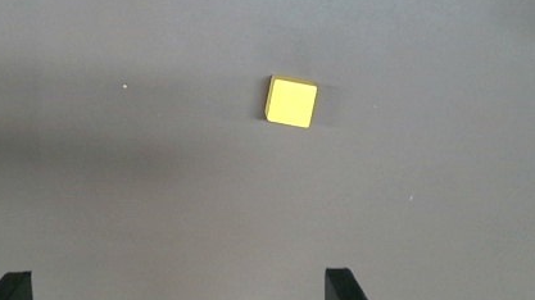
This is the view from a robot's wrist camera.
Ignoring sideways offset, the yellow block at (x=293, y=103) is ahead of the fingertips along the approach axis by 41.2 cm.
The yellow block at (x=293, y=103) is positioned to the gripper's right.
